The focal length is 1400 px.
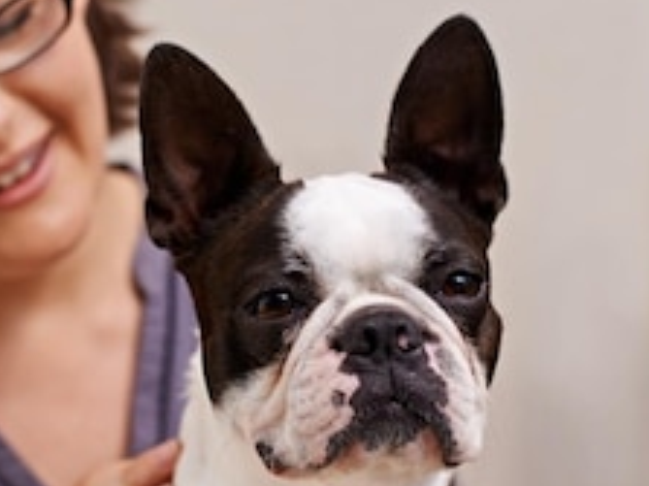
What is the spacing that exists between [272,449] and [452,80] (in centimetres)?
14

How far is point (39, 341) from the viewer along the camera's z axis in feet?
2.75

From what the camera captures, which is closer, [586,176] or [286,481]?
[286,481]

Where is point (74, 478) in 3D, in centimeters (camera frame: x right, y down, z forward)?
(-15, 14, 82)

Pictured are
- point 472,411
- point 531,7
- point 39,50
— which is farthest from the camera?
point 531,7

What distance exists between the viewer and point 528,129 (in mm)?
771

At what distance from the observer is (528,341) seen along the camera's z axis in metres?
0.80

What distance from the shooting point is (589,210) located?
0.84 m

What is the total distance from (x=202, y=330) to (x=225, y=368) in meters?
0.03

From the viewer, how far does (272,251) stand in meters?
0.50

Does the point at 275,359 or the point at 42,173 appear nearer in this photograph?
the point at 275,359

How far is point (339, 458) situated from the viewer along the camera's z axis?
471 millimetres

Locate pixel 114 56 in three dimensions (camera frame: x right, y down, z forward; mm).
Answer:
(-109, -97, 724)

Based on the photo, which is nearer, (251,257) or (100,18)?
(251,257)

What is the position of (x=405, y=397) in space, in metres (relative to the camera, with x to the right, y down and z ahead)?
(0.03, 0.05, 0.46)

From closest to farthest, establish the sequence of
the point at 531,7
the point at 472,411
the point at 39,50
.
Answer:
the point at 472,411
the point at 39,50
the point at 531,7

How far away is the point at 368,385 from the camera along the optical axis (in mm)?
460

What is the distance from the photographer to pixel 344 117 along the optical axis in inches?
26.6

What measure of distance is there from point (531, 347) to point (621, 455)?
7.8 inches

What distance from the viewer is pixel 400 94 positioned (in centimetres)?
50

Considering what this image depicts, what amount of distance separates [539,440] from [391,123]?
1.43 ft

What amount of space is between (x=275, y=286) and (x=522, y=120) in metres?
0.30

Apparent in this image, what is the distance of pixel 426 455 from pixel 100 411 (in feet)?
1.24
